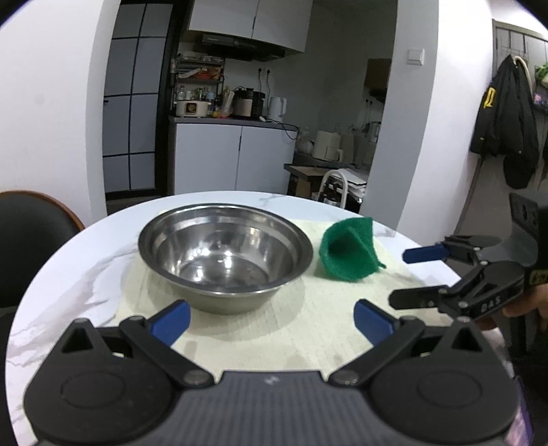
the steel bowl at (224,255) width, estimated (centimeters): 14
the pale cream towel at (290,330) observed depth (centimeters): 21
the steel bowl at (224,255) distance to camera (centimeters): 27
